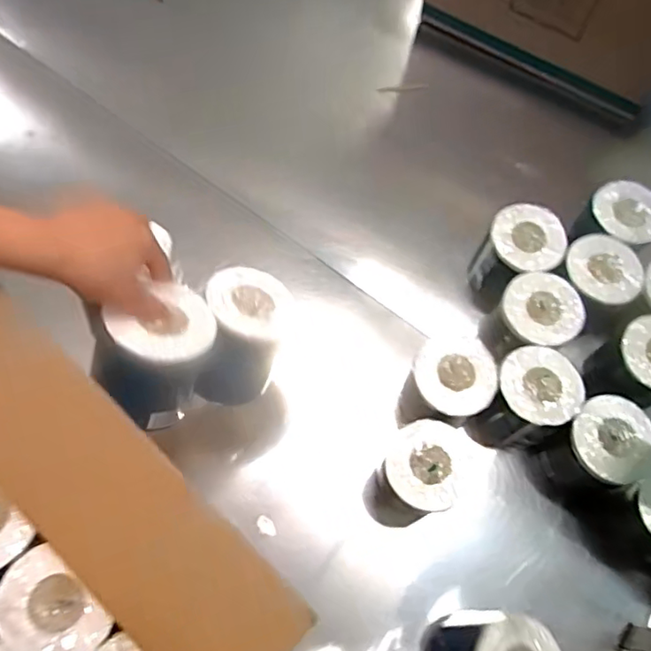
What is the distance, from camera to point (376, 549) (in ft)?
2.53

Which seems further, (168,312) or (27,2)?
(27,2)

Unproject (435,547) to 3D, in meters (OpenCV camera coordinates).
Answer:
(0.141, 0.285, 0.755)

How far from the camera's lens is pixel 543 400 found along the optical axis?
65.2cm

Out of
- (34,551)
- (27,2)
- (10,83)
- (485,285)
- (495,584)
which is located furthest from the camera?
(27,2)

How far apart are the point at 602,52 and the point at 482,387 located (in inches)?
22.80

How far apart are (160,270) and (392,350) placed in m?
0.40

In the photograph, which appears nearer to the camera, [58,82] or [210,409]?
[210,409]

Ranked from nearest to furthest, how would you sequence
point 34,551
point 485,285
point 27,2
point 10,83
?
point 34,551
point 485,285
point 10,83
point 27,2

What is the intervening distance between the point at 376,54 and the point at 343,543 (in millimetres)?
767

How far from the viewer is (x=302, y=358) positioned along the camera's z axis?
2.774 ft

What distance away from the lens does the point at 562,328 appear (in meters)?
0.68

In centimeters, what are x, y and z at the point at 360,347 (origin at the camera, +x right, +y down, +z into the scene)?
(4.9, 3.1, 83.0)

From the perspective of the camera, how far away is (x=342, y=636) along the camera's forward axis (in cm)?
72.3

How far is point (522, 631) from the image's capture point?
55.2 cm

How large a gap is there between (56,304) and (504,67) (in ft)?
2.62

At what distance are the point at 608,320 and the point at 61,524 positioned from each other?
26.37 inches

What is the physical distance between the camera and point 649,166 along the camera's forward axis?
3.012 ft

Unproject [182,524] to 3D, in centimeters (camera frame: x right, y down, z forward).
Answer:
(-9.3, 12.9, 38.3)

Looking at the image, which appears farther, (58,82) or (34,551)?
(58,82)

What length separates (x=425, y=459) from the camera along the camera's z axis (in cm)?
61.5

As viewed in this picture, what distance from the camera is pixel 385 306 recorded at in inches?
31.99

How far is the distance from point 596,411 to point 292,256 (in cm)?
43.8
